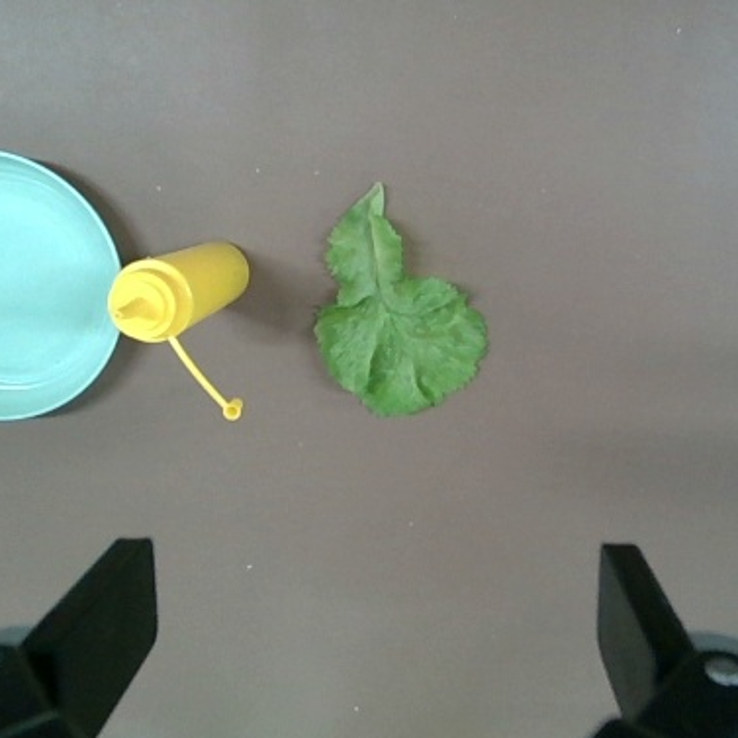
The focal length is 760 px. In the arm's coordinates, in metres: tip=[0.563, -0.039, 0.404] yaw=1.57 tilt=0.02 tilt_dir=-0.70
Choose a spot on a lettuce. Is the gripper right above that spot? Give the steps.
Lettuce: pixel (396, 325)
Where the gripper would land: (420, 297)
Offset right in the picture: about -0.018 m
Offset up in the picture: about -0.022 m
Picture right, in the arm's axes = (cos(yaw), sin(yaw)) = (cos(1.57), sin(1.57)) = (0.001, 1.000)
Picture up, in the arm's axes = (-sin(yaw), cos(yaw)) = (-1.000, 0.001)
Move = offset right * picture right + offset up * picture up = -0.018 * (0.001, 1.000) + (-0.022) * (-1.000, 0.001) = (0.022, -0.018) m
Goal = tip + move = (0.563, -0.039) + (0.022, -0.018) = (0.585, -0.057) m
Length of the move = sqrt(0.022^2 + (-0.018)^2) = 0.028 m
Lined up (within 0.02 m)? 0.028 >= 0.02, so no
